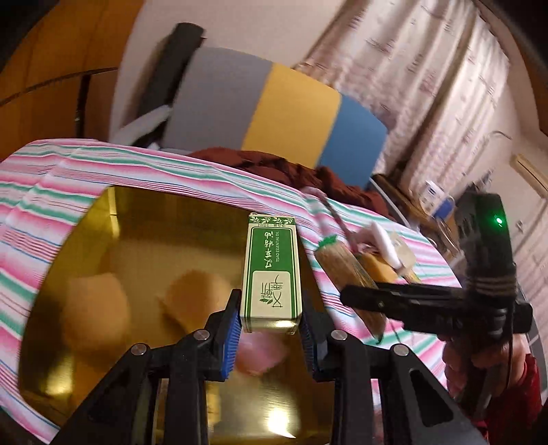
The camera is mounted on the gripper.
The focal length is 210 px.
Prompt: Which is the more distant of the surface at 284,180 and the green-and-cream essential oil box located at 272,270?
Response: The surface at 284,180.

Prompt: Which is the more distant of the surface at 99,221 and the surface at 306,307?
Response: The surface at 99,221.

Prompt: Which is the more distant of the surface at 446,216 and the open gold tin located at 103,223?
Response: The surface at 446,216.

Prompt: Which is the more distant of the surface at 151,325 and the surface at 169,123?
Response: The surface at 169,123.

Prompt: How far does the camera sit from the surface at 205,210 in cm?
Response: 27.0 cm.

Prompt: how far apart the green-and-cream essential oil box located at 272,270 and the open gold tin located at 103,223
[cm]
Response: 24.6 cm.

